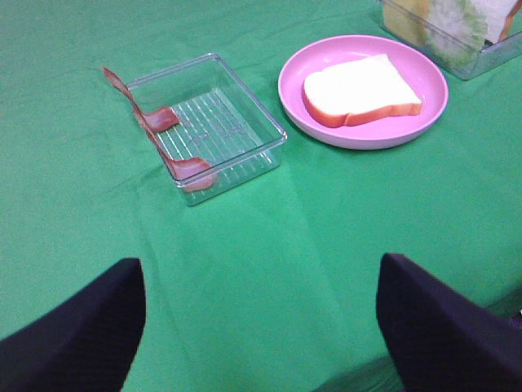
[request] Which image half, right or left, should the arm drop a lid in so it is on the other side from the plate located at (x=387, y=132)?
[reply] Left.
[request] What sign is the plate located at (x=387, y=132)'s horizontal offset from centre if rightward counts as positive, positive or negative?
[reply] Positive.
